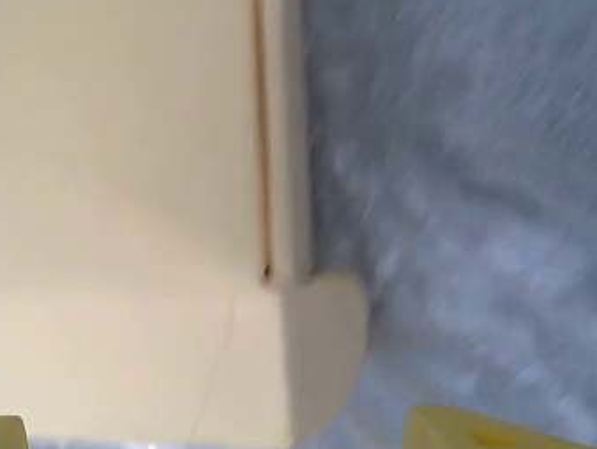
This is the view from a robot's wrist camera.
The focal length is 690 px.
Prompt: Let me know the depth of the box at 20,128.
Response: 164 mm

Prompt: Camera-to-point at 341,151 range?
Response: 195 mm

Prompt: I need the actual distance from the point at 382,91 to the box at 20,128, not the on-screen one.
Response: 97 mm

